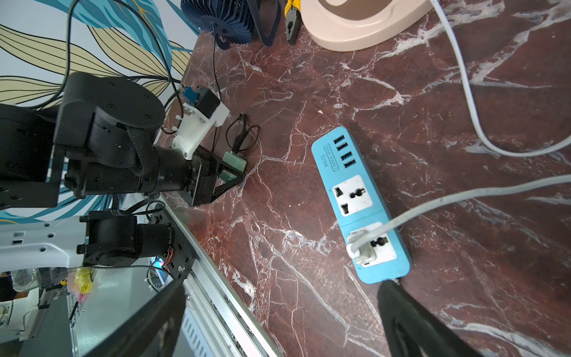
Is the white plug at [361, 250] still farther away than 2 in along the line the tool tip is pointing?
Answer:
yes
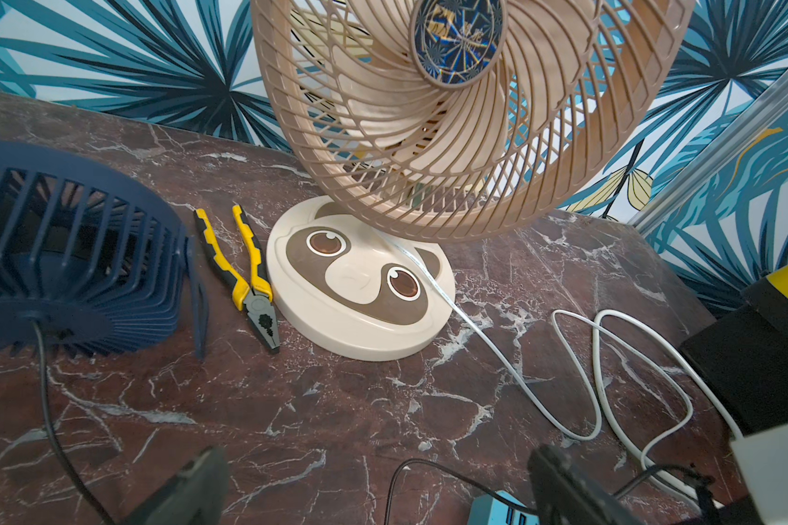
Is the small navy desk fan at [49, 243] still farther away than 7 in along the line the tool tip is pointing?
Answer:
no
